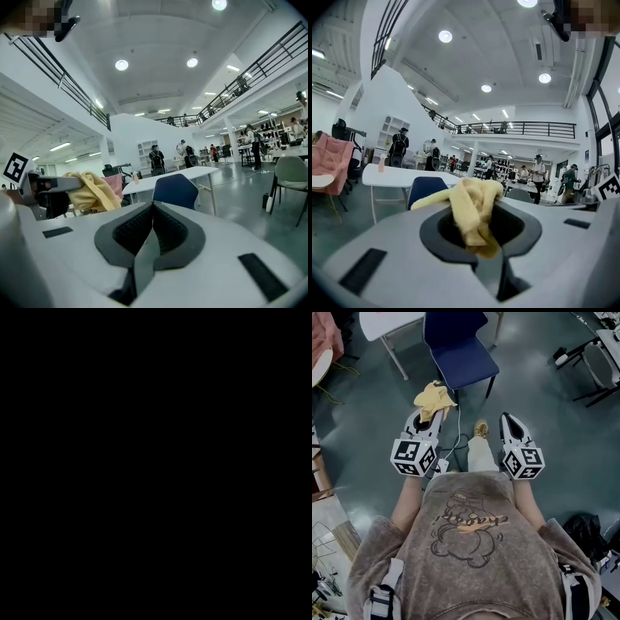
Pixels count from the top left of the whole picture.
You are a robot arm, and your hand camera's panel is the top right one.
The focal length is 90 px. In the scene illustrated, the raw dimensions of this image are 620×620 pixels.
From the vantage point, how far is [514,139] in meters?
4.176

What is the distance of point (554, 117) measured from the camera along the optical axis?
3150 mm

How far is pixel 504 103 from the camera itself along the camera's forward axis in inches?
198.53

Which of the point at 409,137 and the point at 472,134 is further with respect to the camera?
the point at 472,134

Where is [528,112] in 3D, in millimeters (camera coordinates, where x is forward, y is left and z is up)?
(4147, -3528, 2434)

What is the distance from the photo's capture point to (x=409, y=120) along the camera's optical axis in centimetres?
324.0

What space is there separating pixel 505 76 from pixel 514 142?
3903 mm

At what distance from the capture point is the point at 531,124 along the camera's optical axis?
12.776 ft

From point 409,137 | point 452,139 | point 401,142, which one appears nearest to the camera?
point 401,142

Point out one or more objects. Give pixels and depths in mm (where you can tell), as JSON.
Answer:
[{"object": "crumpled wad", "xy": [474, 207]}, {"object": "blue panel", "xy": [428, 186], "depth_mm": 747}]

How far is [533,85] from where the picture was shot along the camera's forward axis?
3.515 metres

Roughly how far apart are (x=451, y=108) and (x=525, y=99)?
639.8 centimetres

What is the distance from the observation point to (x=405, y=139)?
8.416ft

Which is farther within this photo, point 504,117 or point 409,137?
point 504,117

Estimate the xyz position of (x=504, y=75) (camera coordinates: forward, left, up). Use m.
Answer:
(3.745, -2.002, 4.470)

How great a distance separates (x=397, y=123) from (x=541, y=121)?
21.528 ft

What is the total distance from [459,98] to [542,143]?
706.6 cm

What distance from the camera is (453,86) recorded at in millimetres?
5802
